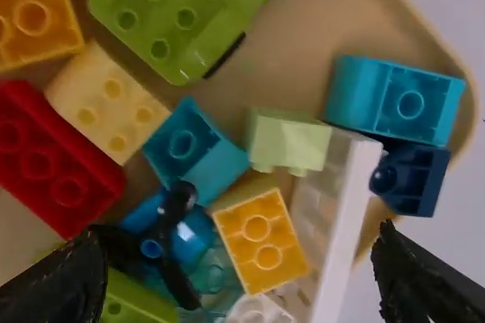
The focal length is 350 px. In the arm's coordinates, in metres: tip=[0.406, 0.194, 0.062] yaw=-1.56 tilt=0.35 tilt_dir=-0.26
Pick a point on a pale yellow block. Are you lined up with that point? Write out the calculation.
Pale yellow block: at (107, 103)
Going straight down, the gripper lands at: (219, 185)
Error right in the image ~ -0.047 m
Error up in the image ~ 0.038 m
Image right, in the arm's axes = (cos(yaw), sin(yaw)) = (cos(-1.56), sin(-1.56)) = (0.011, -1.000)
Image up, in the arm's axes = (-sin(yaw), cos(yaw)) = (1.000, 0.011)
Move = error right * image right + error up * image up = -0.047 * (0.011, -1.000) + 0.038 * (1.000, 0.011) = (0.037, 0.047) m
Target = tip + move = (0.406, 0.194) + (0.037, 0.047) = (0.443, 0.241) m
Length of the move = sqrt(0.037**2 + 0.047**2) = 0.060 m
Lined up (within 0.02 m)? 0.060 >= 0.02, so no
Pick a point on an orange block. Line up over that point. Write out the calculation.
Orange block: at (4, 28)
Going straight down, the gripper lands at: (219, 185)
Error right in the image ~ -0.084 m
Error up in the image ~ 0.068 m
Image right, in the arm's axes = (cos(yaw), sin(yaw)) = (cos(-1.56), sin(-1.56)) = (0.011, -1.000)
Image up, in the arm's axes = (-sin(yaw), cos(yaw)) = (1.000, 0.011)
Move = error right * image right + error up * image up = -0.084 * (0.011, -1.000) + 0.068 * (1.000, 0.011) = (0.067, 0.085) m
Target = tip + move = (0.406, 0.194) + (0.067, 0.085) = (0.473, 0.279) m
Length of the move = sqrt(0.067**2 + 0.085**2) = 0.108 m
Lined up before the move (within 0.02 m)? 0.108 >= 0.02, so no
